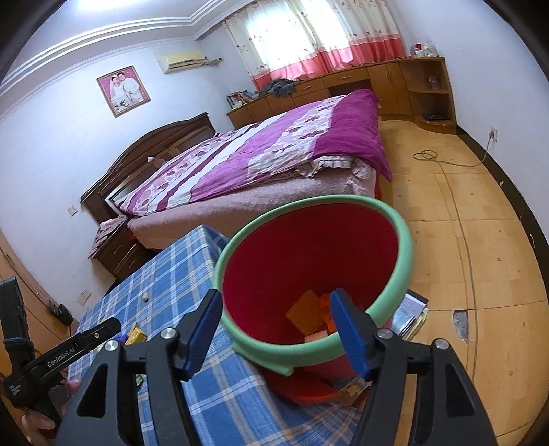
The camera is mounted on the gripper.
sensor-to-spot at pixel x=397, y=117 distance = 2.00 m.
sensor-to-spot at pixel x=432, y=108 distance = 1.49 m.
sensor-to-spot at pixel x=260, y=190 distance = 0.76 m.
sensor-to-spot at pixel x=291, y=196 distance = 0.67 m.
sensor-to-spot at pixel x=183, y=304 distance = 0.31 m.
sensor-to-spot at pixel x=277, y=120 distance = 1.74 m.
